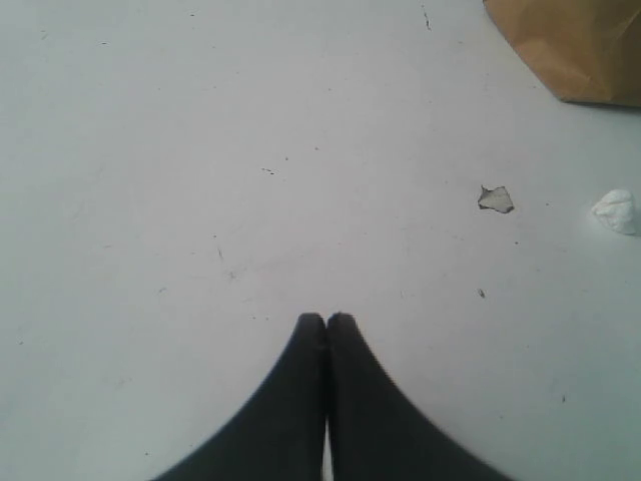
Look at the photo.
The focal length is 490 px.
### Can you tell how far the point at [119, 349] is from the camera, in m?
0.235 m.

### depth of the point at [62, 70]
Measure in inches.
15.2 in.

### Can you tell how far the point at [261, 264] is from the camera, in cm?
26.6 cm.

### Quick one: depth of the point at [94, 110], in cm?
35.4 cm.

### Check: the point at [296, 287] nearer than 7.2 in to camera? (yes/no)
No.

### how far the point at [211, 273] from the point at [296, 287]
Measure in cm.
4.6 cm.

